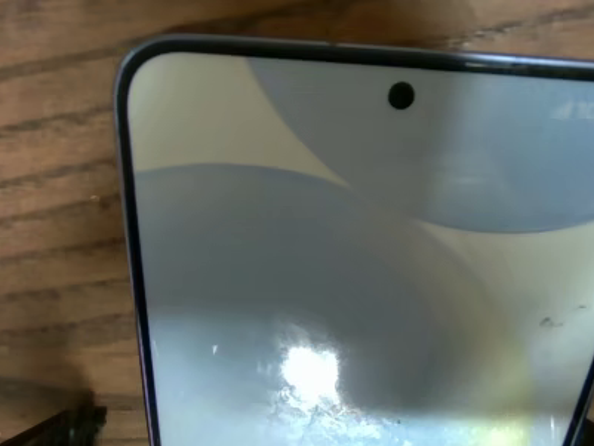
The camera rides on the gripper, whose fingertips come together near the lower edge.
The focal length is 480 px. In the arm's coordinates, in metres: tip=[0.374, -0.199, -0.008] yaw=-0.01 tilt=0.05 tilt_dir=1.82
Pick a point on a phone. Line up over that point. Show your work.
Phone: at (393, 200)
Where the gripper would land: (322, 438)
Offset right in the picture ≈ 0.010 m
Offset up in the picture ≈ 0.050 m
Picture right, in the arm's axes = (cos(yaw), sin(yaw)) = (cos(-0.01), sin(-0.01)) = (1.000, -0.010)
Picture up, in the arm's axes = (-sin(yaw), cos(yaw)) = (0.010, 1.000)
Move = offset right × picture right + offset up × picture up = 0.010 × (1.000, -0.010) + 0.050 × (0.010, 1.000) = (0.011, 0.050) m
Goal = tip + move = (0.374, -0.199) + (0.011, 0.050) = (0.385, -0.149) m
Distance to move = √(0.011² + 0.050²) = 0.051 m
Lined up already (within 0.02 m)? 0.051 ≥ 0.02, so no
